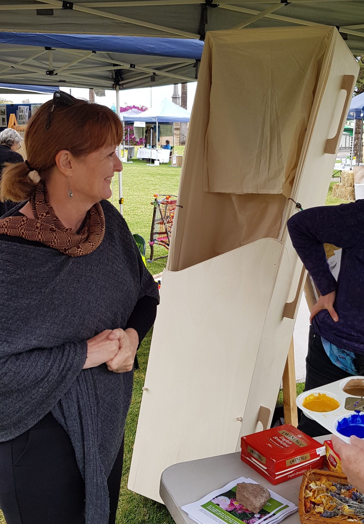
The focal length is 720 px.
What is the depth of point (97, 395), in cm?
192.6
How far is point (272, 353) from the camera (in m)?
2.468
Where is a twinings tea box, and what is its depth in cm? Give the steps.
Location: (282, 453)
Edge pixels: (242, 451), (325, 455)
Size in the image = √((325 − 242)² + (455 − 451)²) = 83 px
Physical size ≈ 21.1 cm
Distance from the camera = focal length × physical size / size in the image = 720 × 21.1 / 83 = 183.0 cm
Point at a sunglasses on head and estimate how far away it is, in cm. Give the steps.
Location: (57, 101)
Edge pixels: (45, 130), (66, 93)
Size in the image = √((66 − 45)² + (130 − 93)²) = 43 px
Physical size ≈ 11.2 cm
Distance from the camera = focal length × physical size / size in the image = 720 × 11.2 / 43 = 187.5 cm
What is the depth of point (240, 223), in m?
2.761
